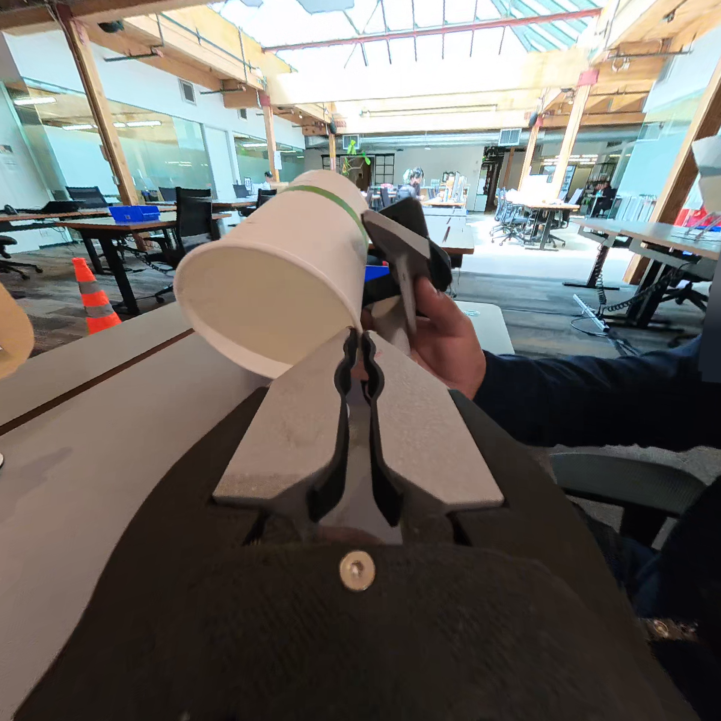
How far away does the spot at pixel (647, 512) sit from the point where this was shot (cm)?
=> 43.9 cm
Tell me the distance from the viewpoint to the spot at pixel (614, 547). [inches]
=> 14.7 in
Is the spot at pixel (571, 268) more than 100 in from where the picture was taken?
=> yes
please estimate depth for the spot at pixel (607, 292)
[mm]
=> 3391 mm
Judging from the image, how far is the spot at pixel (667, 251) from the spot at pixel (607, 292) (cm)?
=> 158.9 cm
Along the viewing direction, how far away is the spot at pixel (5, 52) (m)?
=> 4.356 m
